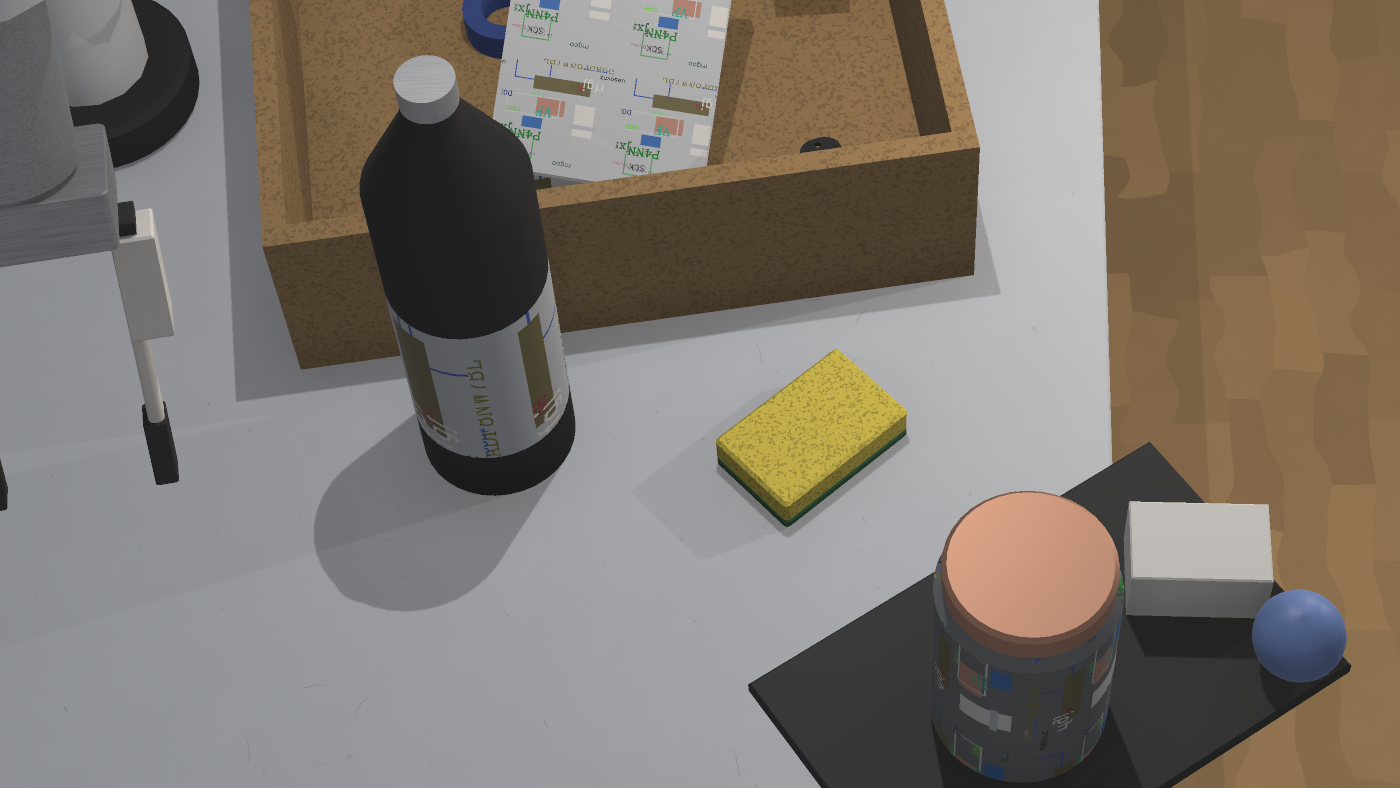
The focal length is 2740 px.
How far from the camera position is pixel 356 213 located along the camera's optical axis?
1665mm

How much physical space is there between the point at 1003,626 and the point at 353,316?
609mm

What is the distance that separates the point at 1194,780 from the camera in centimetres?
230.3

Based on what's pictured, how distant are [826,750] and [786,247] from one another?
0.457 meters

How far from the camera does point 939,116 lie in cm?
156.8

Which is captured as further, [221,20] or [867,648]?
[221,20]

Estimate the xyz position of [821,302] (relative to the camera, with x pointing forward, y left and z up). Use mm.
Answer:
(1612, -72, 54)

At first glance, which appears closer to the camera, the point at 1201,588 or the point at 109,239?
the point at 109,239

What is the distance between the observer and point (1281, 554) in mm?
2419

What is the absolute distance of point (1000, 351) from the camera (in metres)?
1.586

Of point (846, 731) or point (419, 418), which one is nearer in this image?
point (846, 731)

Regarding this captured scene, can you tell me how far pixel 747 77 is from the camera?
1.707m

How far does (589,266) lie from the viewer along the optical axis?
5.120 ft

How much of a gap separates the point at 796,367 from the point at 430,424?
0.725 ft

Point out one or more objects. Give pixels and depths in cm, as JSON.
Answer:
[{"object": "sponge", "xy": [811, 437], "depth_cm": 153.1}, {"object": "ball", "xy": [1299, 636], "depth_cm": 115.7}]

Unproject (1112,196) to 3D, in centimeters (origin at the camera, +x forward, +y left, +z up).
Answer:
(264.9, -39.9, 19.1)

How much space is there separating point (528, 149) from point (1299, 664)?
614 mm

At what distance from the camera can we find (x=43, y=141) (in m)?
1.002
